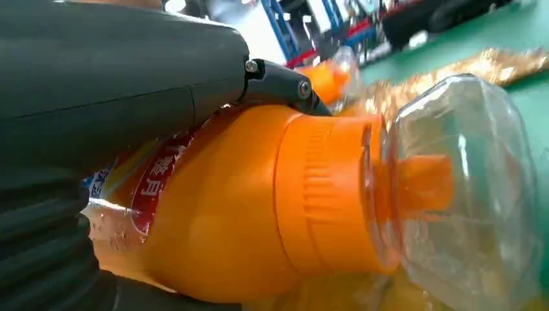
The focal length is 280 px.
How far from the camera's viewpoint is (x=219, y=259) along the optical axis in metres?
0.10

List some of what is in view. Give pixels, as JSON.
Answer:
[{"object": "held bottle", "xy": [259, 207]}]

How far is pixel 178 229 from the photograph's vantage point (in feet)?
0.33

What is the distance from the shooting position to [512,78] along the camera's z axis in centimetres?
22.0
